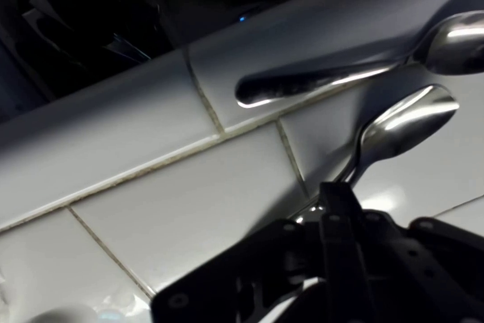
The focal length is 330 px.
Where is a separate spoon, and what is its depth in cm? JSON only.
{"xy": [413, 119], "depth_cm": 16.6}
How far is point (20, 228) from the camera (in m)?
0.164
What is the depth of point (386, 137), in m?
0.169
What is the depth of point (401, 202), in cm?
20.3
